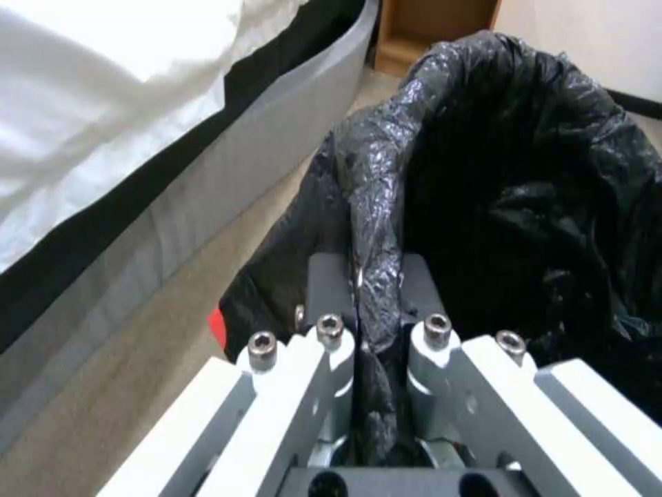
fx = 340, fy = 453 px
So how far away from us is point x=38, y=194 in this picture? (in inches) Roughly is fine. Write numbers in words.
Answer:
Ten inches
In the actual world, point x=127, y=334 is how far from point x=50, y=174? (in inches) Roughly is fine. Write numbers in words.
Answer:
Thirteen inches
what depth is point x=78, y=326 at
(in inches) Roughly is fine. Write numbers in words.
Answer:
Nineteen inches
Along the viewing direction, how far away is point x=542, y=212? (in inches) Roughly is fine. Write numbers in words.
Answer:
Eight inches
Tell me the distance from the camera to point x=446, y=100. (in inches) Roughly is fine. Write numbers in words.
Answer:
Six inches
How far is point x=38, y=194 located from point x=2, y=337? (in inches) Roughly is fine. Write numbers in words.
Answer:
Five inches
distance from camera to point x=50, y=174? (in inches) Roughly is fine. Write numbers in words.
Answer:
Eleven inches
